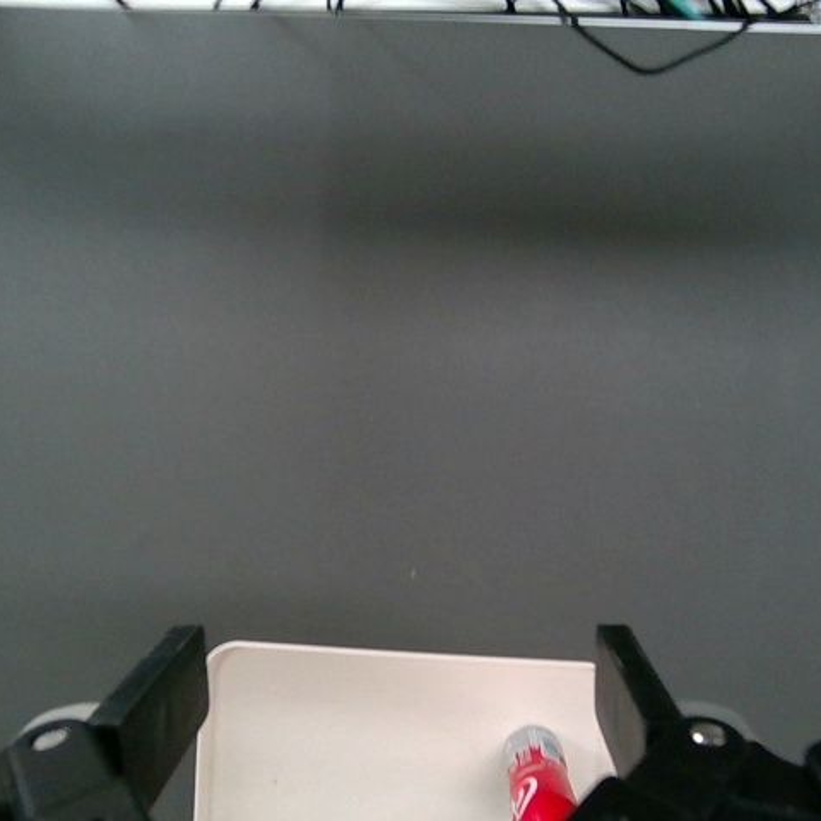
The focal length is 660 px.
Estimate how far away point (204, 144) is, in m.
0.601
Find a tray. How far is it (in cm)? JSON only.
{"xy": [378, 727], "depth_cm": 58.7}
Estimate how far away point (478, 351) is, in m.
0.595
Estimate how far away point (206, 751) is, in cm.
58.4
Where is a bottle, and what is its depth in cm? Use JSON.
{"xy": [539, 785], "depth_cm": 47.4}
